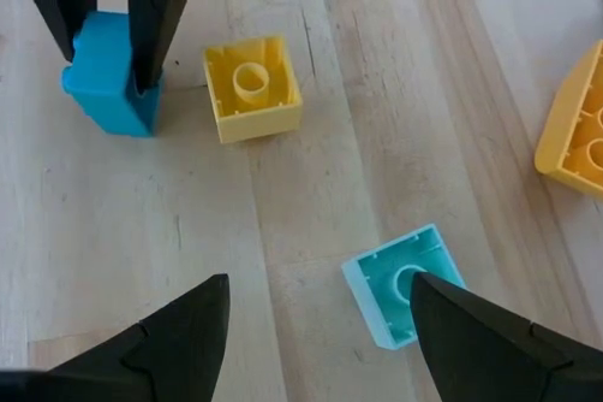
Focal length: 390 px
Am I supposed to move up or down in my camera frame to point at the yellow block at pixel (x=251, y=87)? Tell me briefly.

Up in the wrist-cam view.

How far ahead along the tool axis is the yellow block at pixel (x=251, y=87) from the TCP? Tell me briefly.

Roughly 0.059 meters ahead of the tips.

How far must the jaws travel forward to reach the level of the orange-yellow long block at pixel (x=597, y=120)? Tell me briefly.

Roughly 0.055 meters.

